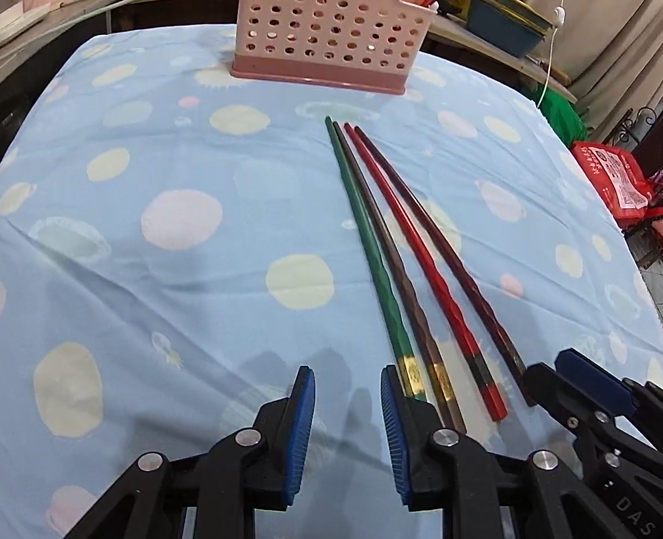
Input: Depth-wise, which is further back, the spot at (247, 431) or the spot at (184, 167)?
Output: The spot at (184, 167), I'd say.
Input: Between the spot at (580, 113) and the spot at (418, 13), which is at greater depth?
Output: The spot at (580, 113) is farther.
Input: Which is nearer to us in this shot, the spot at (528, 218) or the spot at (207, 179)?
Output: The spot at (207, 179), by the look of it.
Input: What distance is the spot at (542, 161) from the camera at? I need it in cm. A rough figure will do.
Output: 32 cm or so.
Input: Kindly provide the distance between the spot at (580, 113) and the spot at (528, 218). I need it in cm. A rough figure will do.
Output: 127 cm or so.
